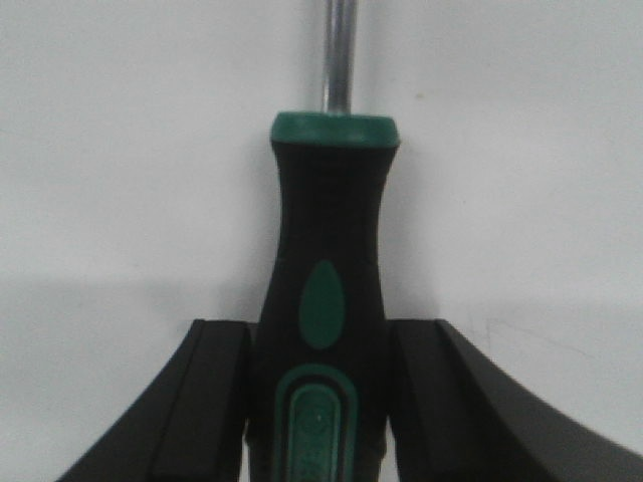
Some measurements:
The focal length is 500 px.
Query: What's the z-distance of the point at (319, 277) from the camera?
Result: about 9.6 centimetres
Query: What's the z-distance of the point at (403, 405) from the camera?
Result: about 9.2 centimetres
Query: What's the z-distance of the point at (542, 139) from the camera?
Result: about 11.7 centimetres
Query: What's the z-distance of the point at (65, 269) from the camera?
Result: about 12.2 centimetres
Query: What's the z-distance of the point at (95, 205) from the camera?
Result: about 11.9 centimetres
